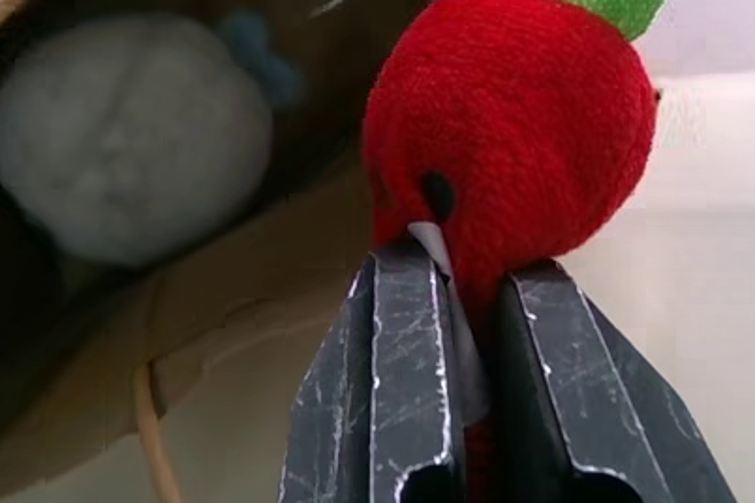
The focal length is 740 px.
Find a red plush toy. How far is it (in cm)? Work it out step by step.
Location: (509, 132)
Endpoints: (365, 127), (622, 200)
Apparent size = √((622 - 365)² + (200 - 127)²) = 267 px
True size ≈ 3.3 cm
Distance = focal length · true size / apparent size = 740 · 3.3 / 267 = 9.1 cm
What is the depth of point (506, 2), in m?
0.09
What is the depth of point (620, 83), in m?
0.09
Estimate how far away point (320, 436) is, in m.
0.06
